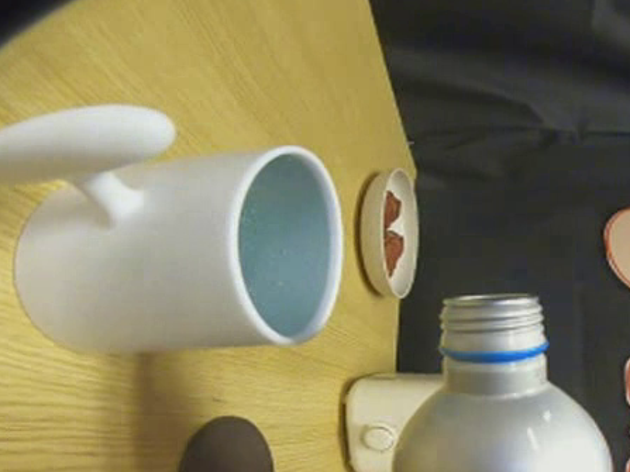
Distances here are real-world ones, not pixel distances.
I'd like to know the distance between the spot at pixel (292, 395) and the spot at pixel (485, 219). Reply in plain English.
Approximately 47.9 cm.

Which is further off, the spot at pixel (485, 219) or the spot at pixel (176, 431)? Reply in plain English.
The spot at pixel (485, 219) lies farther out.

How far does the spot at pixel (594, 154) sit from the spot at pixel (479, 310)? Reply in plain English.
approx 71.0 cm

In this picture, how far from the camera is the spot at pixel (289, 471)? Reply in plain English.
It's about 29.7 cm away.

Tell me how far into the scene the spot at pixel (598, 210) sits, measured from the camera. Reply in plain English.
Approximately 61.2 cm.

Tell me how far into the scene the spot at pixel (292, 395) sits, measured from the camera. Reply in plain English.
Maybe 32.6 cm.

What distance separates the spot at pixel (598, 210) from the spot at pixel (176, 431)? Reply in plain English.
About 66.2 cm.

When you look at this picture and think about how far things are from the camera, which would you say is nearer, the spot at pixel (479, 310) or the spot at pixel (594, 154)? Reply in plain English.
Closer: the spot at pixel (479, 310)

